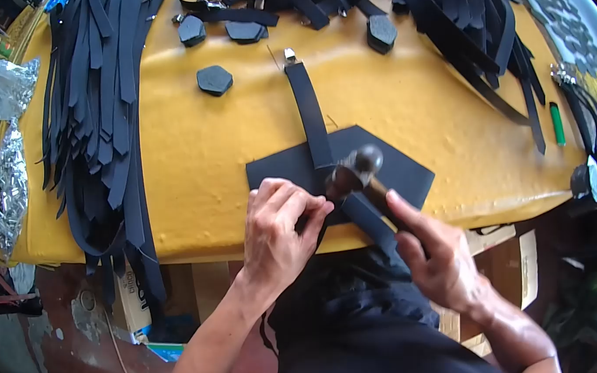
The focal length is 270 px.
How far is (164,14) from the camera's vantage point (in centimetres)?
36.3

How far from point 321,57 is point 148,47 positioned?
0.29 m

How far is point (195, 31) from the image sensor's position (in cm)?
32.8

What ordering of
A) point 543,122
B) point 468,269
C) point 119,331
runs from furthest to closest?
point 119,331 > point 543,122 > point 468,269

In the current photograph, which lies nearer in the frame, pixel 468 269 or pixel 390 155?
pixel 468 269

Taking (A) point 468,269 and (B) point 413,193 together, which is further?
(B) point 413,193

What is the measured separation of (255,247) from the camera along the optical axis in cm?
26.5

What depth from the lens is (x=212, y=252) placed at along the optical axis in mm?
321

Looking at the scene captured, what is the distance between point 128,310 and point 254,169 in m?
0.95

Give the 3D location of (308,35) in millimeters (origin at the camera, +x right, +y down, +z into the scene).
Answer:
(13, -217, 343)

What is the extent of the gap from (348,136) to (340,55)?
4.79 inches

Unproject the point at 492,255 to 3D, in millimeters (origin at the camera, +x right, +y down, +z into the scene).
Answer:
(828, 283, 905)

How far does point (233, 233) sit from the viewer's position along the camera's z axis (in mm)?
319

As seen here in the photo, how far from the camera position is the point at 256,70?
0.34m

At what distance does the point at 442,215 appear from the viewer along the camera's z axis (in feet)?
0.99

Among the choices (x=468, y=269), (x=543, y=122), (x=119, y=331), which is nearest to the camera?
(x=468, y=269)

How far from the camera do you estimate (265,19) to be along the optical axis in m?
0.34

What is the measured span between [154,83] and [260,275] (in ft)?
1.05

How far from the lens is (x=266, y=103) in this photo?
0.33m

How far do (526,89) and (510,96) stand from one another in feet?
0.16

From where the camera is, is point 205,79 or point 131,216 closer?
point 131,216

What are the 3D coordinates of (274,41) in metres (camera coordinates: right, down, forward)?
(-0.035, -0.207, 0.343)

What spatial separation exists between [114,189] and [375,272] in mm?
442
